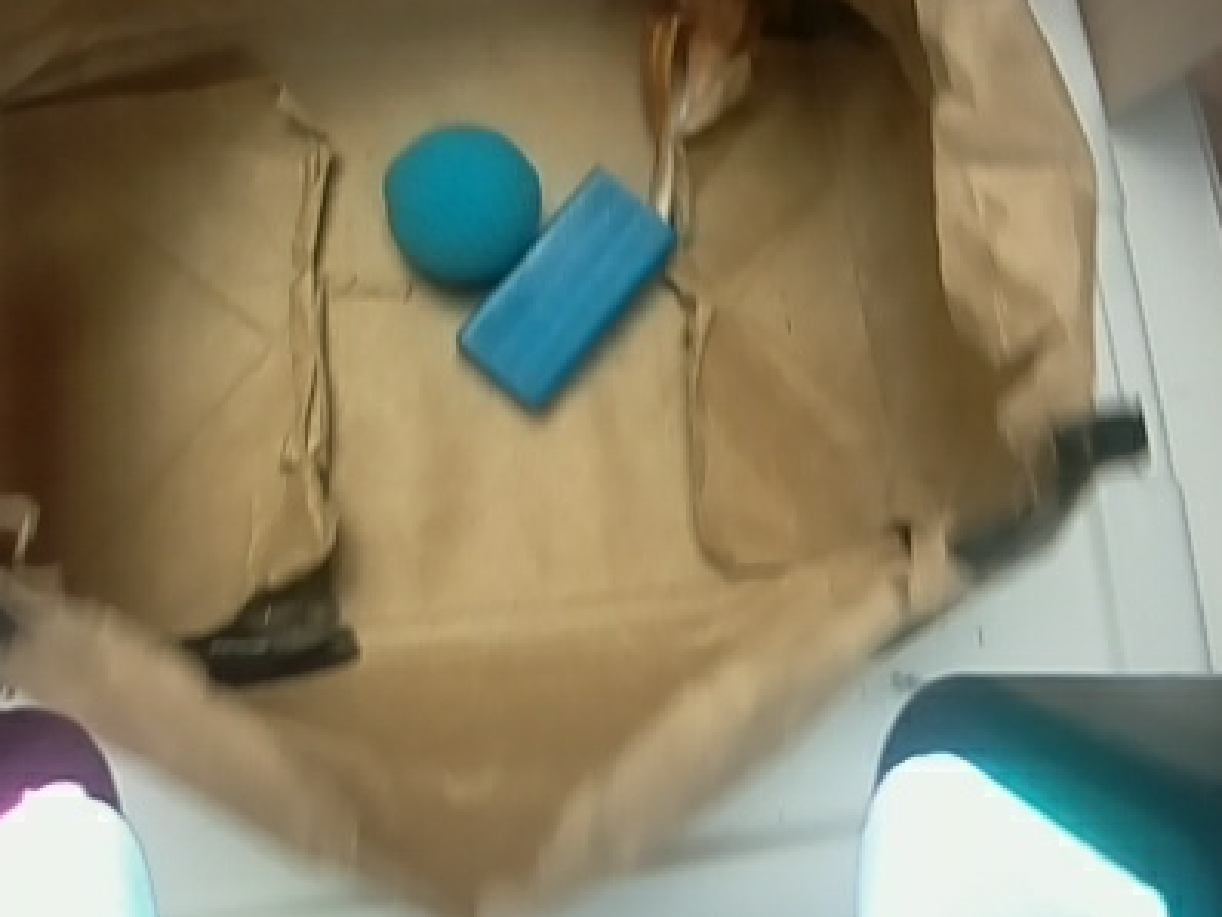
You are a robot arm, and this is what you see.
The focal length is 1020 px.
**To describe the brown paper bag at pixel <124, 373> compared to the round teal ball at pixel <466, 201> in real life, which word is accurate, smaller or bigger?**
bigger

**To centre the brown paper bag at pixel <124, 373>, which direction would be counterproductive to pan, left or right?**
right

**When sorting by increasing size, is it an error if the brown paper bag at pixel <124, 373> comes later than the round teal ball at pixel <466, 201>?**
no

